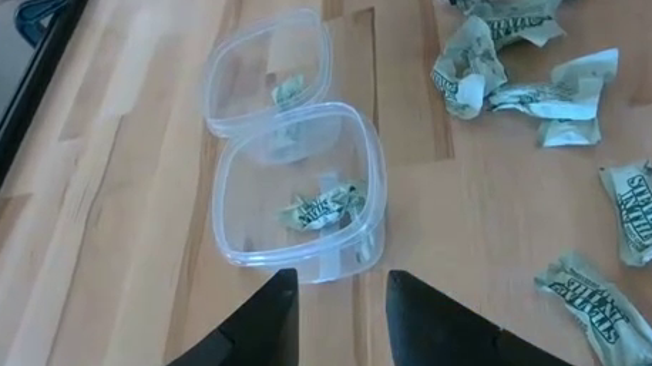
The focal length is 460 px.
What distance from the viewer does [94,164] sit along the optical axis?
38.0cm

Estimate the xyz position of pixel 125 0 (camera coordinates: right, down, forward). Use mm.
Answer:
(-227, -206, 519)

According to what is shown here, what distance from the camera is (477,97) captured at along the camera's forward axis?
261 millimetres

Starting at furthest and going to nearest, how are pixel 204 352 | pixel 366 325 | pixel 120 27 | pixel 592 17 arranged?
pixel 120 27 → pixel 592 17 → pixel 366 325 → pixel 204 352

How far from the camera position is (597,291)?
0.645 feet

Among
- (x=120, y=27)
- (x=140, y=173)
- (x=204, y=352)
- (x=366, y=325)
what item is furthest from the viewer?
(x=120, y=27)

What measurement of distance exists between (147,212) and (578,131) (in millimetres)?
275

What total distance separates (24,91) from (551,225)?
1.618 ft

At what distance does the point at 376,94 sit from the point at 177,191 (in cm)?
15.6

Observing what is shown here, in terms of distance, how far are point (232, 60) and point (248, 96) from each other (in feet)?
0.168

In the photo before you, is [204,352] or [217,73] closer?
[204,352]

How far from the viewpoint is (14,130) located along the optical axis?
1.444 ft

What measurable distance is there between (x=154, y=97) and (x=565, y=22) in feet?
1.038

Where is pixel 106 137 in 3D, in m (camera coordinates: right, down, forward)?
(-0.193, -0.040, 0.394)

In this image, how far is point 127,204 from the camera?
34.0 cm

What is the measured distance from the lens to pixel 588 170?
0.774ft

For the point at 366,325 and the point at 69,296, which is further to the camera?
the point at 69,296

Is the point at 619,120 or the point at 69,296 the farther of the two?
the point at 69,296

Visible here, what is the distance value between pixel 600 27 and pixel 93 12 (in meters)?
0.514

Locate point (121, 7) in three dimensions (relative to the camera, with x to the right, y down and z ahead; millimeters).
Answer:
(-230, -197, 515)

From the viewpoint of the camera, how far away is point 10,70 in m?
2.580

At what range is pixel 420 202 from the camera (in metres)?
0.258

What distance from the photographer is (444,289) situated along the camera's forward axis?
227 millimetres
